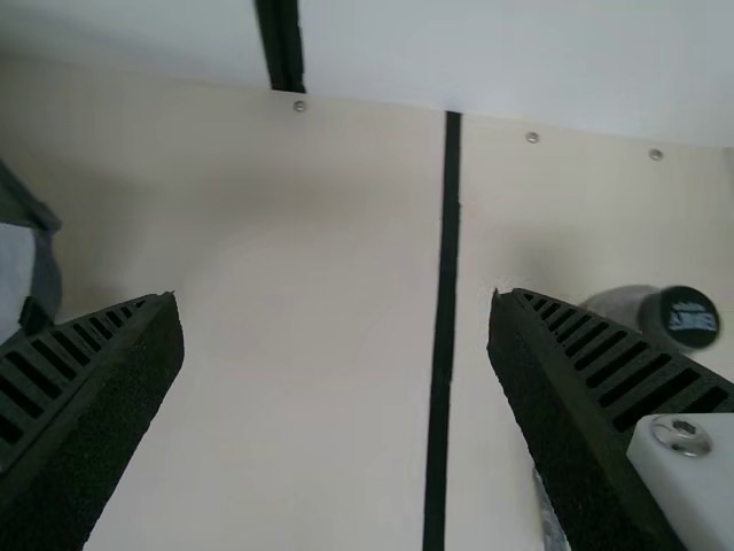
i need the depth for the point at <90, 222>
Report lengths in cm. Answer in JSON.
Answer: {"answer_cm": 42.9}
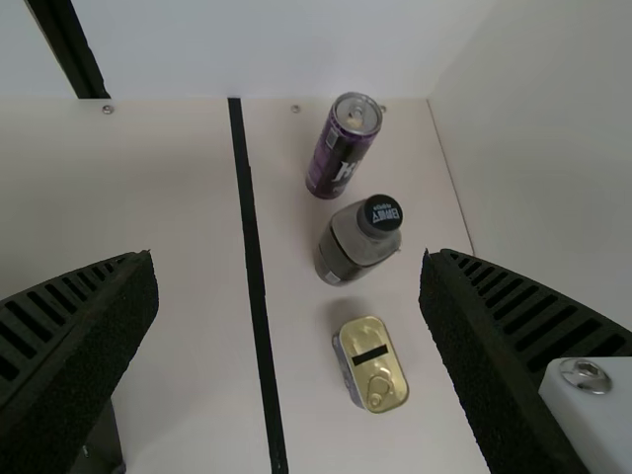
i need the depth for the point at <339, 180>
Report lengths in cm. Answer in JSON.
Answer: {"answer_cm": 48.3}
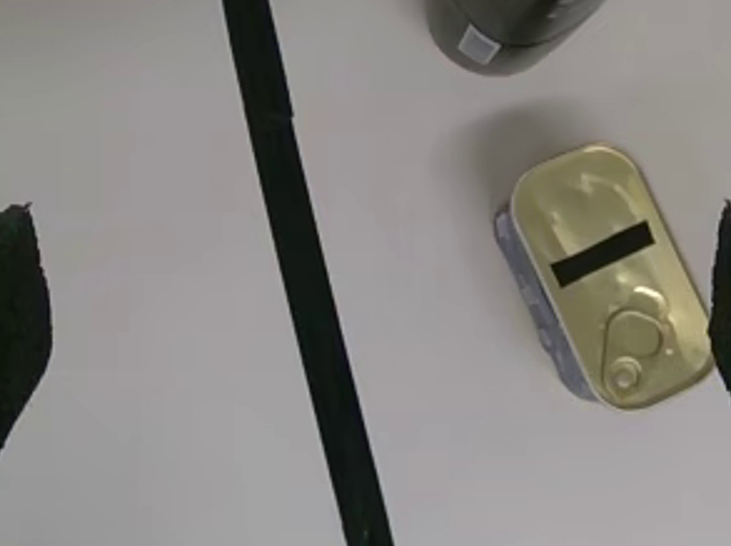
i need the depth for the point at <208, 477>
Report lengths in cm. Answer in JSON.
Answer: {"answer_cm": 39.7}
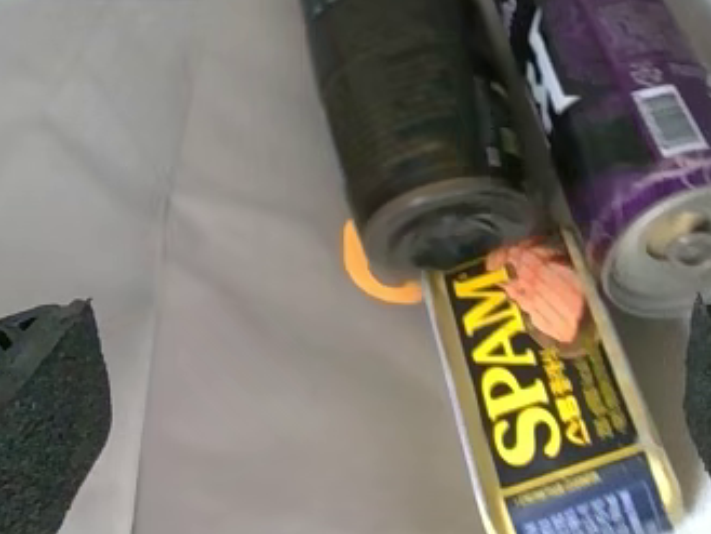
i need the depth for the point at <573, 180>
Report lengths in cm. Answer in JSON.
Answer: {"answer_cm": 24.9}
